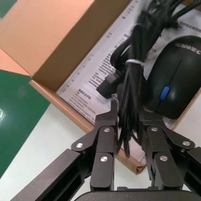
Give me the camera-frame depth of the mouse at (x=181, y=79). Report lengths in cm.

19.3 cm from the camera.

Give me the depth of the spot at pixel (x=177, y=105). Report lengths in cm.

Roughly 19.6 cm.

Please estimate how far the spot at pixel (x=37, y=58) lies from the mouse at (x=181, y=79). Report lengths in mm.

They're about 186 mm apart.

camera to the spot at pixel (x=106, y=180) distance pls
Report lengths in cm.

The depth is 8.1 cm.

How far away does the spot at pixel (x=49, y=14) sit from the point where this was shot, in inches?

Maybe 11.2 in.

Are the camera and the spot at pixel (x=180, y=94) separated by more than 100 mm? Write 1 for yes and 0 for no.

1

